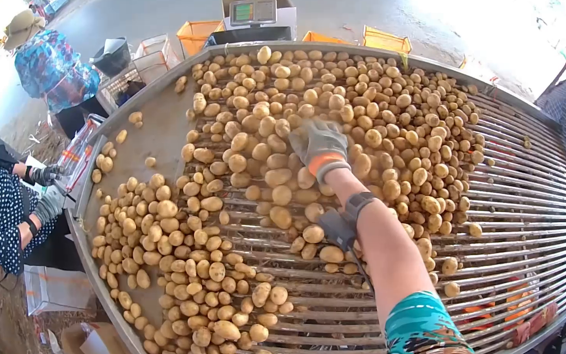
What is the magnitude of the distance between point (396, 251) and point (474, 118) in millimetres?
716

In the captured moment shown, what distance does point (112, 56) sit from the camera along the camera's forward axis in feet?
3.707

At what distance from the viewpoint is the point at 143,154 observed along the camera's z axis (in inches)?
25.72

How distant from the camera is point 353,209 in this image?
0.362 m

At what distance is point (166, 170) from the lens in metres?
0.611

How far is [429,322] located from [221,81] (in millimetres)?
801

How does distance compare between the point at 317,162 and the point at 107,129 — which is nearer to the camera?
the point at 317,162

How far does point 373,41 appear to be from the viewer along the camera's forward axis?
1.367 metres

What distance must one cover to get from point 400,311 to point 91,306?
1577 millimetres

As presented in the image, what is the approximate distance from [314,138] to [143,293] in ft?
1.822

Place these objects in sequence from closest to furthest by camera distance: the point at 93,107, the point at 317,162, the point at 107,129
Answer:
the point at 317,162 → the point at 107,129 → the point at 93,107

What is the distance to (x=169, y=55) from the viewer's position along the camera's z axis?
1.239 meters

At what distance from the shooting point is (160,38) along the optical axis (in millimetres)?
1197

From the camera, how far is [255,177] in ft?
1.845

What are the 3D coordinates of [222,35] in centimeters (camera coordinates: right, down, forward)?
(-29.6, -73.7, 104.2)

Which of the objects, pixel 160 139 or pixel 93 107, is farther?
pixel 93 107

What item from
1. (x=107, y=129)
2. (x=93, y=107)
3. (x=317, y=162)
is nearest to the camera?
(x=317, y=162)

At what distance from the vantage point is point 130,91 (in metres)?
1.466

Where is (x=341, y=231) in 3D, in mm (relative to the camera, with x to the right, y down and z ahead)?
(90, 82, 350)

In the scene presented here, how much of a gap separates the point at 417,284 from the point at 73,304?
1656 millimetres

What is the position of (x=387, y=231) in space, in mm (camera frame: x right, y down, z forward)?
(142, 71, 294)

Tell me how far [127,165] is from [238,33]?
85.5 centimetres
